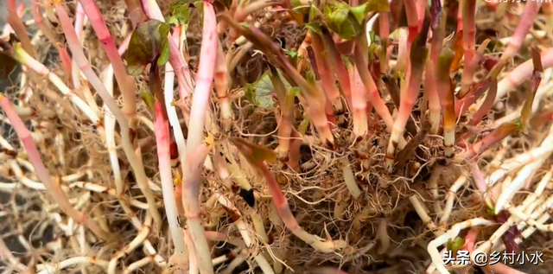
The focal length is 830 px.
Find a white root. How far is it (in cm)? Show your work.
Pixel: (452, 199)
Opposite edges: (440, 226), (462, 175)
Size in pixels = √((462 - 440)² + (226 - 175)²) = 56 px
True size ≈ 1.8 cm
Distance = focal length × true size / size in pixels = 830 × 1.8 / 56 = 26.7 cm
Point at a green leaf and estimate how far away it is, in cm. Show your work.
Pixel: (148, 46)
Opposite edges: (130, 74), (162, 22)
Size in pixels = √((162 - 130)² + (74 - 22)²) = 61 px
True size ≈ 1.7 cm
Distance = focal length × true size / size in pixels = 830 × 1.7 / 61 = 23.1 cm
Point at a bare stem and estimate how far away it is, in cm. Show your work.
Pixel: (168, 185)
Opposite edges: (155, 102), (181, 268)
Size in pixels = √((181 - 155)² + (268 - 102)²) = 168 px
True size ≈ 4.9 cm
Distance = focal length × true size / size in pixels = 830 × 4.9 / 168 = 24.2 cm
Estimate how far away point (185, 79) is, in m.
0.25
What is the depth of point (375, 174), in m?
0.26
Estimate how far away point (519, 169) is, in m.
0.28
